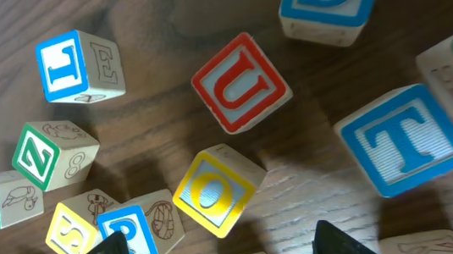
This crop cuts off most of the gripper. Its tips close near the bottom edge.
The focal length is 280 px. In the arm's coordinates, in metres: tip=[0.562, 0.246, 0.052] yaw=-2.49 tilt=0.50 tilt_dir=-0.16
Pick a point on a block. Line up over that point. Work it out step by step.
Block: pixel (241, 87)
Where the gripper would land: (233, 228)
Error right in the image: about 0.003 m
Error up in the image: about 0.059 m
Image right, in the arm's axes = (cos(yaw), sin(yaw)) = (cos(-2.49), sin(-2.49)) = (-0.795, -0.606)
Image up, in the arm's axes = (-sin(yaw), cos(yaw)) = (0.606, -0.795)
Move = error right * image right + error up * image up = 0.003 * (-0.795, -0.606) + 0.059 * (0.606, -0.795) = (0.033, -0.049) m
New position = tip + move = (0.562, 0.246) + (0.033, -0.049) = (0.595, 0.197) m
Length of the move = sqrt(0.033^2 + (-0.049)^2) = 0.059 m
Lined up to begin with (within 0.02 m)? 0.059 >= 0.02, so no
